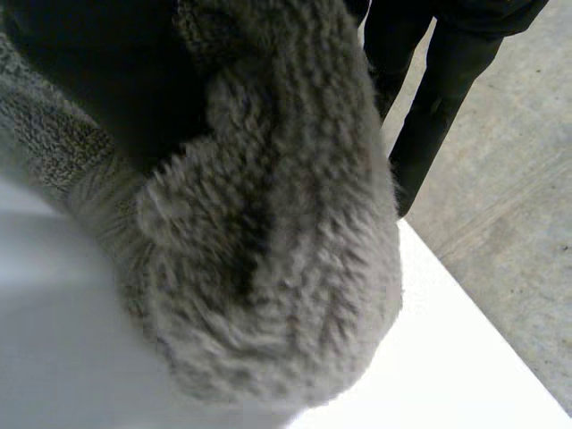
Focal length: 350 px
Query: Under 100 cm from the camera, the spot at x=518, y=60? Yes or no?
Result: Yes
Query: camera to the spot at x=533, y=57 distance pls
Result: 57.5 cm
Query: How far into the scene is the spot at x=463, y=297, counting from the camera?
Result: 54.0 cm
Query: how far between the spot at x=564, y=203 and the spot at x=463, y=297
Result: 20.5 cm
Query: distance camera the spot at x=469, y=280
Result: 58.4 cm
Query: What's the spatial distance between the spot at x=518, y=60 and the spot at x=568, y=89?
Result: 9.3 cm
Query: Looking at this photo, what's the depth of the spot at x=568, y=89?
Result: 54.1 cm
